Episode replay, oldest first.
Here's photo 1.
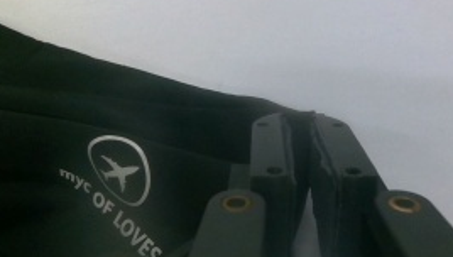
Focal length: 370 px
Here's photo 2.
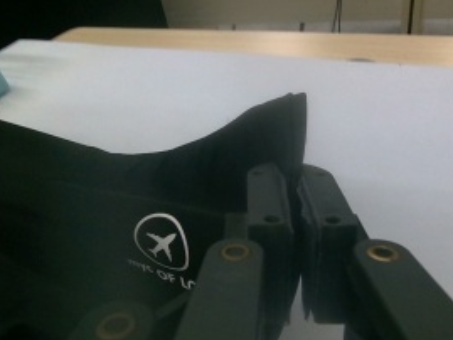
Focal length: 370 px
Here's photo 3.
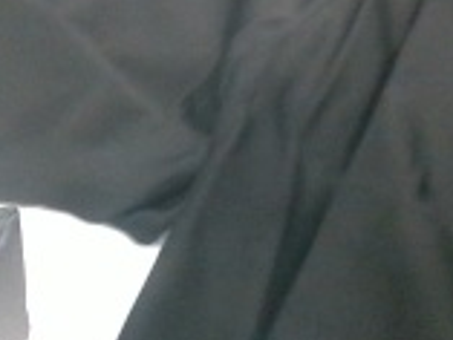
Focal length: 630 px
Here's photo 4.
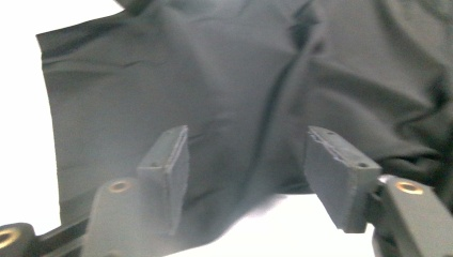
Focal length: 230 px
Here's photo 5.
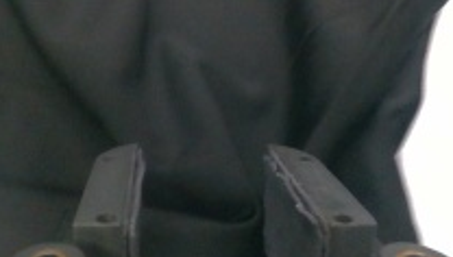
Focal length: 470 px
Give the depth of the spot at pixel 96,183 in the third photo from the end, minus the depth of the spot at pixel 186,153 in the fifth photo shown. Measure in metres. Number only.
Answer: 0.031
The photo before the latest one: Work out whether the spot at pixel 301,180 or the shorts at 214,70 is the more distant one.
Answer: shorts at 214,70
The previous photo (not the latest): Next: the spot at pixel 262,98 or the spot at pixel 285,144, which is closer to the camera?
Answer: spot at pixel 285,144
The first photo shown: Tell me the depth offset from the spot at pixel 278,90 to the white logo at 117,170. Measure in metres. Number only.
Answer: -0.032
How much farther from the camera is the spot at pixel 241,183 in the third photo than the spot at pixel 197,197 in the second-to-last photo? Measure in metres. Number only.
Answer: 0.068
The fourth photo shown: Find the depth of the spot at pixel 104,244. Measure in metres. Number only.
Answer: 0.048
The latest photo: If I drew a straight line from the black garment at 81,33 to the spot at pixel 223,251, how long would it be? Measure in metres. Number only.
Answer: 0.091
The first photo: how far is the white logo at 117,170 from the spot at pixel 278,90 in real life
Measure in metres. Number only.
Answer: 0.070
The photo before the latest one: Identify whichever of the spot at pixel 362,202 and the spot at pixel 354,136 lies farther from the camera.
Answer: spot at pixel 354,136
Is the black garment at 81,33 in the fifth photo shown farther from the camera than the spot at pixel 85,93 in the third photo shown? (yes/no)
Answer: no
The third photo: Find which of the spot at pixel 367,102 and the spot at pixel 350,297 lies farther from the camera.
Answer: spot at pixel 367,102
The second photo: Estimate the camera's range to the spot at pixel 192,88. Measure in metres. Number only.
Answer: 0.348
